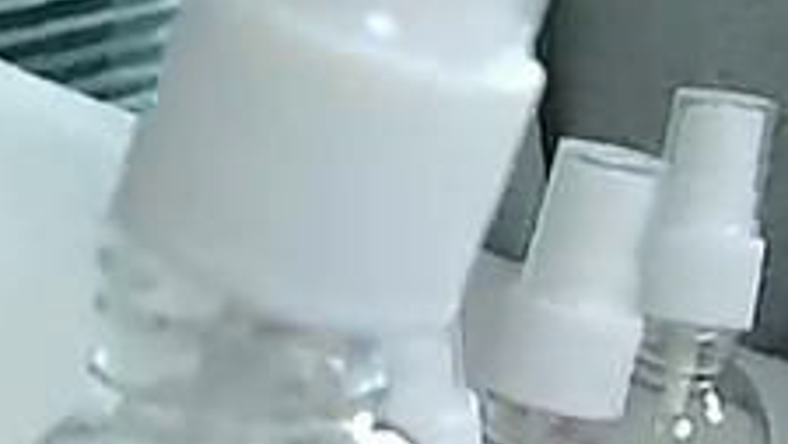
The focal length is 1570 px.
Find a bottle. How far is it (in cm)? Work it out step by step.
Position in the image: (558, 351)
Edge pixels: (481, 356), (635, 359)
Apparent size = sqrt((635 - 481)**2 + (359 - 356)**2) = 154 px
Real size ~ 2.7 cm
Depth = focal length * real size / apparent size = 1570 * 2.7 / 154 = 27.5 cm
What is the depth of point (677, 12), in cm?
52.0
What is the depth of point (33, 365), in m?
0.48
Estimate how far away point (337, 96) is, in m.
0.09
